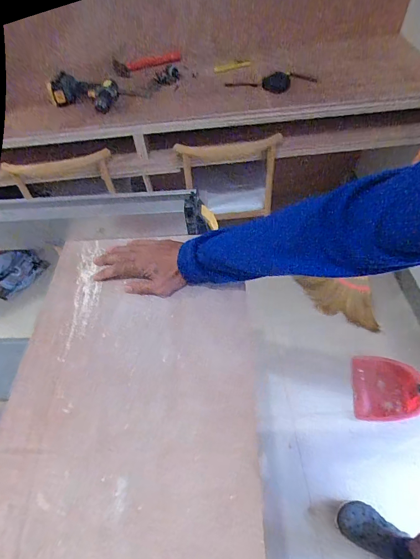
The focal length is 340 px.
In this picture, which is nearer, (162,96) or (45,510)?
(45,510)

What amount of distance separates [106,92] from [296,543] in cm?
155.1

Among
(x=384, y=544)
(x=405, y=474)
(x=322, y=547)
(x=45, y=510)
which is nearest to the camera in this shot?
(x=45, y=510)

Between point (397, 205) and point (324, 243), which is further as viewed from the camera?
point (324, 243)

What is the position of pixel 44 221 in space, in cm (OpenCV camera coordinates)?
(-30.5, -10.7, 61.9)

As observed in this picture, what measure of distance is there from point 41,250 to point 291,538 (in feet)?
3.71

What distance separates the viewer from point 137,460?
0.42 meters

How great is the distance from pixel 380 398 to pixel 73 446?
4.026 feet

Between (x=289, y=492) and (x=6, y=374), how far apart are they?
1.03 m

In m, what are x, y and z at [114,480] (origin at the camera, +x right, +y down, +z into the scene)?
(-0.114, 0.241, 0.404)

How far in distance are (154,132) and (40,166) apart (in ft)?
1.35

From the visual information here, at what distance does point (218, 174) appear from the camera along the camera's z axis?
1284 mm

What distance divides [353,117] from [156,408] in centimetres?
120.9

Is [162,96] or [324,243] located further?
[162,96]

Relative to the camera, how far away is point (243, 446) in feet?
1.38

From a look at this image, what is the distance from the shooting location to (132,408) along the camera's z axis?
455 millimetres

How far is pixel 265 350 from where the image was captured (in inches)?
55.28

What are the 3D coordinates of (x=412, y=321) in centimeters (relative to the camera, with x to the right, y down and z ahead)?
(84.4, 17.4, 140.3)

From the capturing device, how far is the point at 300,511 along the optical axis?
1.12 m

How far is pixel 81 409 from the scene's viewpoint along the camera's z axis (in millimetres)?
457

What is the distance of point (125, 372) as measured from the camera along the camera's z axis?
48.7cm

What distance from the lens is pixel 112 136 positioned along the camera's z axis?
1.10 metres

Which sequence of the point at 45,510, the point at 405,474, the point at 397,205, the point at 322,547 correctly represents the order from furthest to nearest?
the point at 405,474 → the point at 322,547 → the point at 45,510 → the point at 397,205
